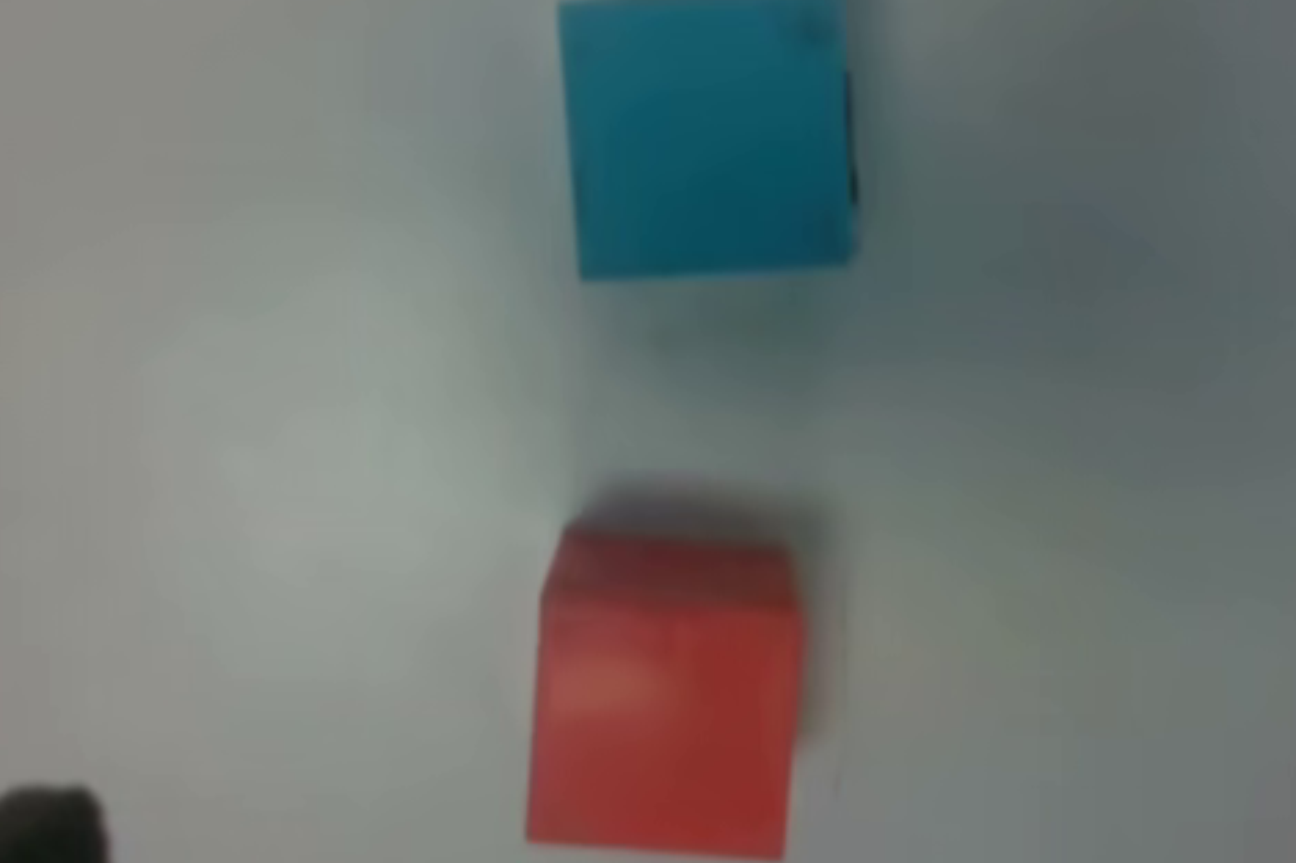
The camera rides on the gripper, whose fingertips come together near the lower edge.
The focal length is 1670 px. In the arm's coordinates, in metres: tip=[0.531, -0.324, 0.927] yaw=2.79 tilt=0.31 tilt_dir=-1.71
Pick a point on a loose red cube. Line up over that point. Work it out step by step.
Loose red cube: pixel (663, 696)
Where the gripper would land: (721, 508)
Gap right in the picture ≈ -0.008 m
Gap up in the picture ≈ -0.024 m
Picture right, in the arm's axes = (cos(yaw), sin(yaw)) = (cos(2.79), sin(2.79)) = (-0.939, 0.344)
Picture up, in the arm's axes = (-sin(yaw), cos(yaw)) = (-0.344, -0.939)
Move = gap right × picture right + gap up × picture up = -0.008 × (-0.939, 0.344) + (-0.024) × (-0.344, -0.939) = (0.016, 0.020) m
New position = tip + move = (0.531, -0.324) + (0.016, 0.020) = (0.547, -0.304) m
Length of the move = √(0.016² + 0.020²) = 0.026 m
Already lined up (within 0.02 m)? 0.026 ≥ 0.02, so no
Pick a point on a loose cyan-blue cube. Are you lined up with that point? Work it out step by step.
Loose cyan-blue cube: pixel (710, 130)
Where the gripper would land: (721, 508)
Gap right in the picture ≈ -0.002 m
Gap up in the picture ≈ 0.060 m
Picture right, in the arm's axes = (cos(yaw), sin(yaw)) = (cos(2.79), sin(2.79)) = (-0.939, 0.344)
Picture up, in the arm's axes = (-sin(yaw), cos(yaw)) = (-0.344, -0.939)
Move = gap right × picture right + gap up × picture up = -0.002 × (-0.939, 0.344) + 0.060 × (-0.344, -0.939) = (-0.019, -0.057) m
New position = tip + move = (0.531, -0.324) + (-0.019, -0.057) = (0.512, -0.381) m
Length of the move = √((-0.019)² + (-0.057)²) = 0.060 m
Lined up (within 0.02 m)? 0.060 ≥ 0.02, so no
